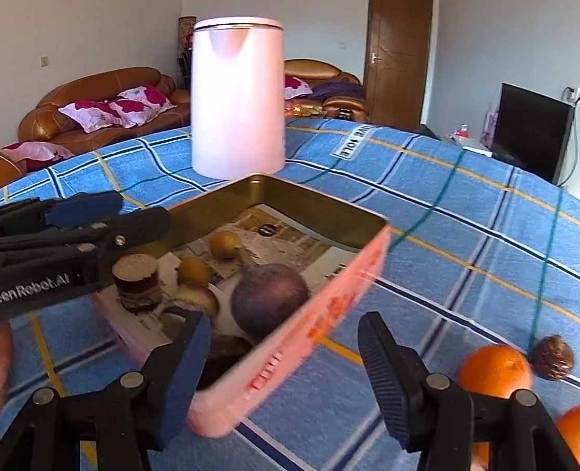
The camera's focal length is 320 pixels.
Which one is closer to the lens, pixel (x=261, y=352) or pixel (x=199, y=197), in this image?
pixel (x=261, y=352)

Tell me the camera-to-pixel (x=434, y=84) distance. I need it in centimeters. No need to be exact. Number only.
360

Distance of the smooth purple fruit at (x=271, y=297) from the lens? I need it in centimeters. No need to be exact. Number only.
17

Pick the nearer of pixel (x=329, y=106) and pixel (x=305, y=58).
pixel (x=329, y=106)

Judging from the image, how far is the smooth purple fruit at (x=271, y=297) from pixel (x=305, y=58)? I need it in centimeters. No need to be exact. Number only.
425

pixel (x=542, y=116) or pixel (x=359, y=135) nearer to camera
pixel (x=359, y=135)

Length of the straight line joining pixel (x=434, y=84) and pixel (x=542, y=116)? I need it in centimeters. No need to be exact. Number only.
287

